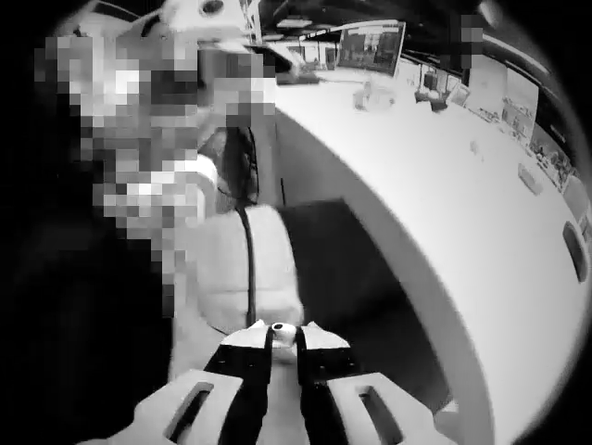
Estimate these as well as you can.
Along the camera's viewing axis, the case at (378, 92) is 167 millimetres out.
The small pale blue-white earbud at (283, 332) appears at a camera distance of 103 millimetres.
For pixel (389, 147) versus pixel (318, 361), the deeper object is pixel (389, 147).
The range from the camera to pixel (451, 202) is 78 millimetres.
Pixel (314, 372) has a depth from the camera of 59 millimetres.
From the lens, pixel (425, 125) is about 167 millimetres away.
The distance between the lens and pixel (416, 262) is 62 millimetres.
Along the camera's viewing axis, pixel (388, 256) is 79 millimetres out.
